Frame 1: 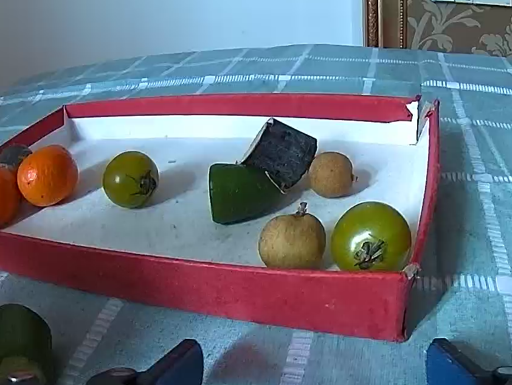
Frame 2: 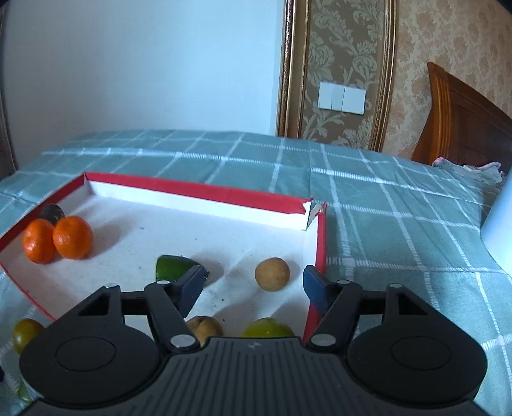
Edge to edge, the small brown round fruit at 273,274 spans 27mm.
